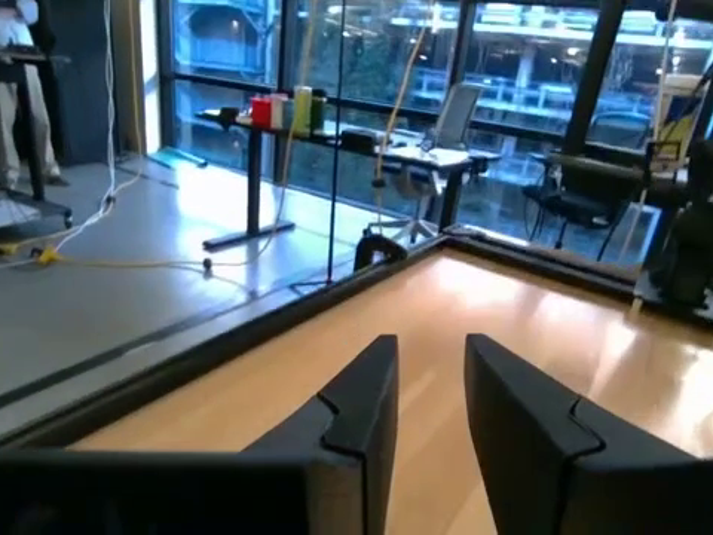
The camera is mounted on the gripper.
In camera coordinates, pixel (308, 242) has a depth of 310.4 centimeters.
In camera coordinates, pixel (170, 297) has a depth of 224.9 centimeters.
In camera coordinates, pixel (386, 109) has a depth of 350.1 centimeters.
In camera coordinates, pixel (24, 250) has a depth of 255.2 centimeters.
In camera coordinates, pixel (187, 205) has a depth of 348.5 centimeters.
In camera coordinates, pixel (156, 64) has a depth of 419.7 centimeters.
